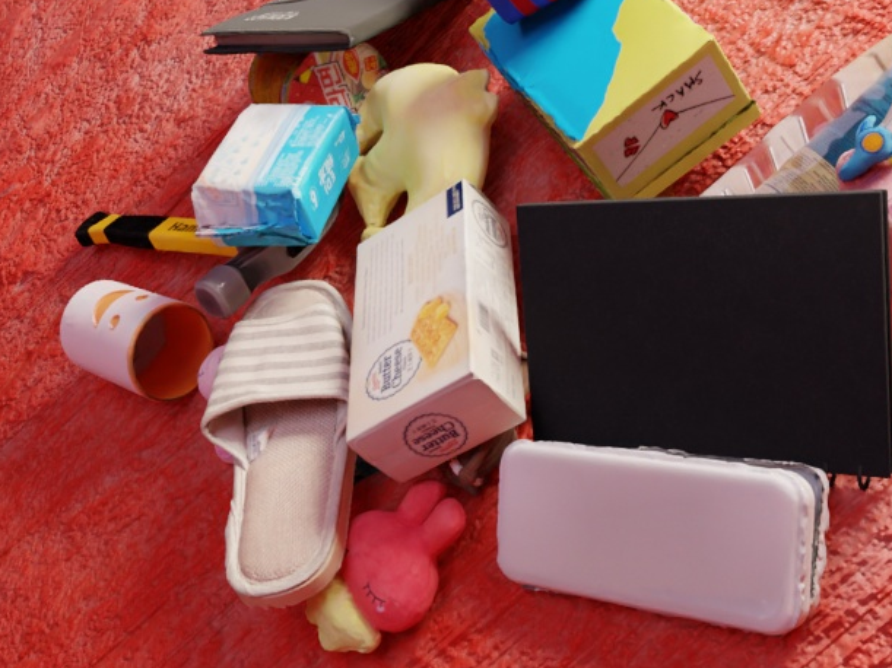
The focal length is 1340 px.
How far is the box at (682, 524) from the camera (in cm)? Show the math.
Edge pixels: (497, 520), (826, 554)
Real size ≈ 19.4 cm
Apparent size = √((826 − 497)² + (554 − 520)²) = 331 px
Distance from the camera = focal length × real size / apparent size = 1340 × 19.4 / 331 = 78.5 cm
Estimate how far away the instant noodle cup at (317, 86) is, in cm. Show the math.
Edge pixels: (253, 56), (379, 78)
Real size ≈ 10.9 cm
Apparent size = √((379 − 253)² + (78 − 56)²) = 128 px
Distance from the camera = focal length × real size / apparent size = 1340 × 10.9 / 128 = 114.1 cm
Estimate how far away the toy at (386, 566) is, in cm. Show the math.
Edge pixels: (435, 480), (342, 652)
Real size ≈ 12.9 cm
Apparent size = √((435 − 342)² + (652 − 480)²) = 196 px
Distance from the camera = focal length × real size / apparent size = 1340 × 12.9 / 196 = 88.2 cm
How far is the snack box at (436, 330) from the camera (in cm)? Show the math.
Edge pixels: (436, 194), (436, 467)
Real size ≈ 18.7 cm
Apparent size = 467 − 194 = 273 px
Distance from the camera = focal length × real size / apparent size = 1340 × 18.7 / 273 = 91.8 cm
